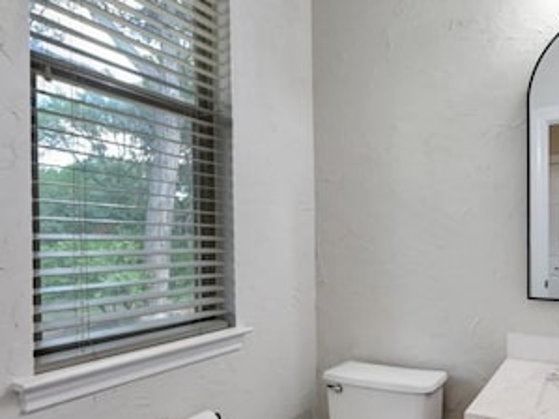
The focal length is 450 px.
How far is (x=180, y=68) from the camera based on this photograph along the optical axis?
1575mm

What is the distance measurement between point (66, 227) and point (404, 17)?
1315 mm

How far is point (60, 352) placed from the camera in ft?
4.12

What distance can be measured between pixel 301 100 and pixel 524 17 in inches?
35.4

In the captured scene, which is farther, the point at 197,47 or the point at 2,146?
the point at 197,47

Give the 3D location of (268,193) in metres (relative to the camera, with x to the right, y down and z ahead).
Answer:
(-0.01, -0.05, 1.75)

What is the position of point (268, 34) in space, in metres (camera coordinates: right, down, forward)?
(0.00, -0.64, 1.79)

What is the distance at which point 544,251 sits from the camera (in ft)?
4.26

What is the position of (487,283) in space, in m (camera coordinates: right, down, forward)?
(0.73, 0.26, 1.43)

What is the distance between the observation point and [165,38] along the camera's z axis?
1.52 metres

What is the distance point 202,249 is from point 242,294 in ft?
0.67

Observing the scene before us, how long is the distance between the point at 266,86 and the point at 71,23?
0.63 meters

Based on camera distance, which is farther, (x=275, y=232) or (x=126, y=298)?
(x=275, y=232)

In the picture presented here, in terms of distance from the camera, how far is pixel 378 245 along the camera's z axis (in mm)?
1722

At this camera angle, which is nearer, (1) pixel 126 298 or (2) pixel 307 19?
(1) pixel 126 298

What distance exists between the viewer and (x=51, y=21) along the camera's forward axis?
4.23 feet

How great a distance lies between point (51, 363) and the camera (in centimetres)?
121

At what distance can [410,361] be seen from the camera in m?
1.59

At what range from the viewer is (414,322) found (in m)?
1.60

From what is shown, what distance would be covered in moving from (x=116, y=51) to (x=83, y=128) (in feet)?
0.77

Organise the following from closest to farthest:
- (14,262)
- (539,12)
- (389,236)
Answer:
(14,262)
(539,12)
(389,236)

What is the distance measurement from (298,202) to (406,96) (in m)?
0.60

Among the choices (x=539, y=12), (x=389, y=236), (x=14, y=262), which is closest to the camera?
(x=14, y=262)
